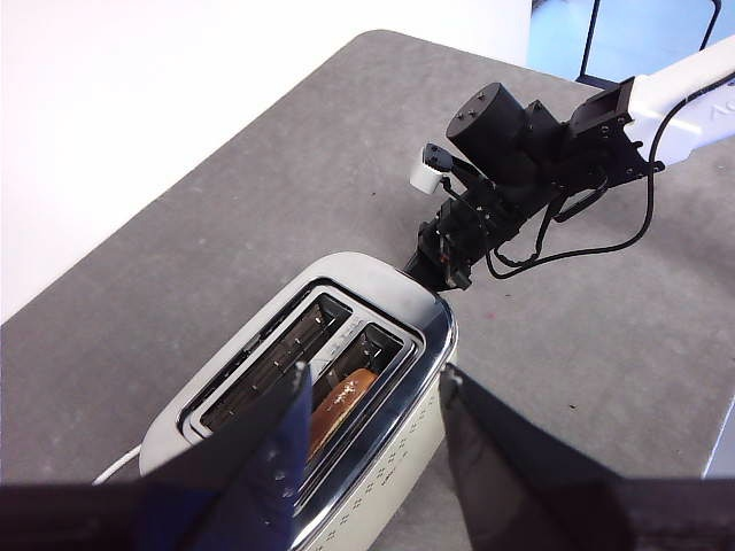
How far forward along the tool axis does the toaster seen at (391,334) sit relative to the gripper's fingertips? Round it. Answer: Approximately 10 inches.
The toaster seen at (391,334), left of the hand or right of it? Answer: Right.
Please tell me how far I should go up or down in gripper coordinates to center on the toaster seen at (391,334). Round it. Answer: Down by 5 inches.
